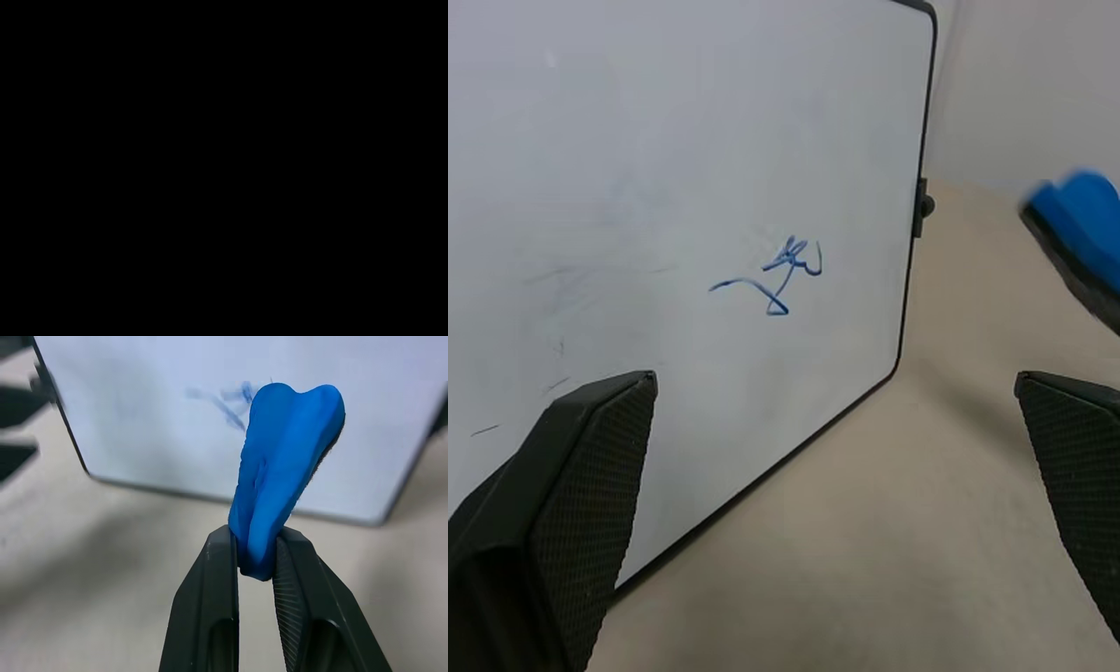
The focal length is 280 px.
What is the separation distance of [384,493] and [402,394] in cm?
7.6

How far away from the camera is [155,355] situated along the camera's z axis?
18.5 cm

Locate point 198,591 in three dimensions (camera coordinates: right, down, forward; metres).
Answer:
(-0.005, 0.021, 0.066)

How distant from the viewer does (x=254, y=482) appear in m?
0.084

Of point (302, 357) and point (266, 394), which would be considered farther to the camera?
point (302, 357)

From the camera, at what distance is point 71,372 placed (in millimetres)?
210

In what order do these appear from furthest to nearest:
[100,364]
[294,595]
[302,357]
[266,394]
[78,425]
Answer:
[78,425] > [100,364] > [302,357] > [266,394] > [294,595]

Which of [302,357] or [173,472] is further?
[173,472]

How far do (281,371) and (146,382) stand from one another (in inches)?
3.77

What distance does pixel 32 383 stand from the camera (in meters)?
0.224

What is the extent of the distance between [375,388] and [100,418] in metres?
0.206

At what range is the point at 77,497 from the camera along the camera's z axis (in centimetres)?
28.1

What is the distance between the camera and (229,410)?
0.649 ft

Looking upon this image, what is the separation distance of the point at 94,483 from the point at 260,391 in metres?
0.251

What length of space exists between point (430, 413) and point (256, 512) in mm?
154

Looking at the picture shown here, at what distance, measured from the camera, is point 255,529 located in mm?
84

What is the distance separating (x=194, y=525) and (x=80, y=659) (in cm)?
12.8

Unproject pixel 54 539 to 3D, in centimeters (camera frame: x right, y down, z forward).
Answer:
(-15.2, 3.3, 25.0)

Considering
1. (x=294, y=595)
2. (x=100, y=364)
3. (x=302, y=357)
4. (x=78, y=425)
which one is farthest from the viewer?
(x=78, y=425)

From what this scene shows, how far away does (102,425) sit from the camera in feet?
0.774

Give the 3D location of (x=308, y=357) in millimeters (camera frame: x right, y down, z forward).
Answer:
(52, -87, 163)

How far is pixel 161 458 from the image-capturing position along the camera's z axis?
9.59 inches

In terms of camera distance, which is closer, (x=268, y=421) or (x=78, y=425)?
(x=268, y=421)
